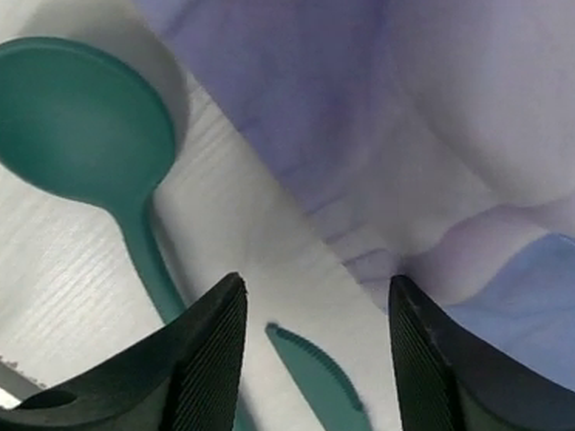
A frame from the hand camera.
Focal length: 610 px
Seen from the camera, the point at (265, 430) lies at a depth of 186 mm.
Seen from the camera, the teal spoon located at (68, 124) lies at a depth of 134 mm.
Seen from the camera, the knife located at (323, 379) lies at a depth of 171 mm.
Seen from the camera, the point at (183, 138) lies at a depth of 141 mm.
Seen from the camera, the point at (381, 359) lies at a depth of 166 mm.
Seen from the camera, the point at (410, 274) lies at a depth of 145 mm.
